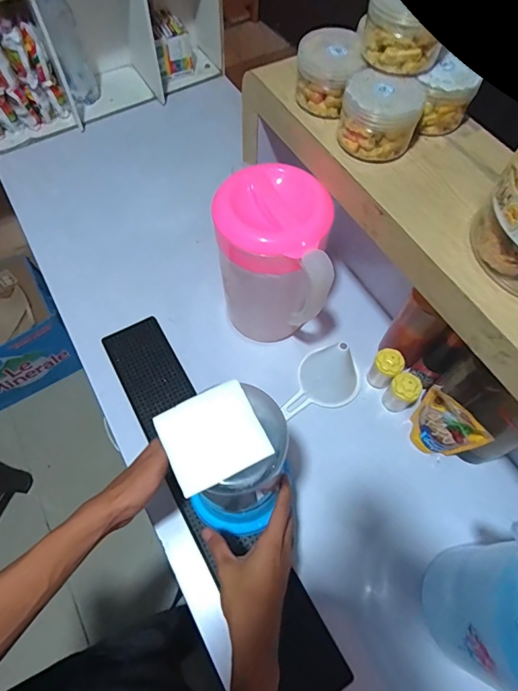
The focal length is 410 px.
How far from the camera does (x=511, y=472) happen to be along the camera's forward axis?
25.37 inches

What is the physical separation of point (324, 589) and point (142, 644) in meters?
0.293

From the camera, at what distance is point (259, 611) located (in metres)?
0.401

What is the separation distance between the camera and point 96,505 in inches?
16.72

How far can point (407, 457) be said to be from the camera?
2.184ft

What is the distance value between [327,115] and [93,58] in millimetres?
768

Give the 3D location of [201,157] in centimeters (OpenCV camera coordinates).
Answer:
(-12.7, -41.1, 90.6)

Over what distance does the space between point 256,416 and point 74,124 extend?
3.051 ft

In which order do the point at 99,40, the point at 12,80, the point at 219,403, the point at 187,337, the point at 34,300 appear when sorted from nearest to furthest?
1. the point at 219,403
2. the point at 187,337
3. the point at 12,80
4. the point at 99,40
5. the point at 34,300

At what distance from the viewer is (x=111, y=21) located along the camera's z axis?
0.918 meters

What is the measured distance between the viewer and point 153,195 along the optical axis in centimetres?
88.4

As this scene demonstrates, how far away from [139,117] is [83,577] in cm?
118.9

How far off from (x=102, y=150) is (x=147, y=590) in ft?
3.904

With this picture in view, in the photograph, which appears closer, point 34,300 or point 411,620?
point 411,620

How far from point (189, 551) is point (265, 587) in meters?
0.205

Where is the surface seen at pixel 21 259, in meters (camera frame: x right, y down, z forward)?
(-0.775, -0.281, 1.350)

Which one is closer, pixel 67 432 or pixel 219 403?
pixel 219 403

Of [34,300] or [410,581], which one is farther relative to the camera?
[34,300]

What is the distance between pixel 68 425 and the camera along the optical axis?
1.490 meters

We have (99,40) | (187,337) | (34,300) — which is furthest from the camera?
(34,300)

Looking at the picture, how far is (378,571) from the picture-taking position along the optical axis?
56.7 centimetres

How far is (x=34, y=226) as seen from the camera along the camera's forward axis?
0.882 meters

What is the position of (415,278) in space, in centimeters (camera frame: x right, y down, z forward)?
(17.6, -7.5, 46.4)
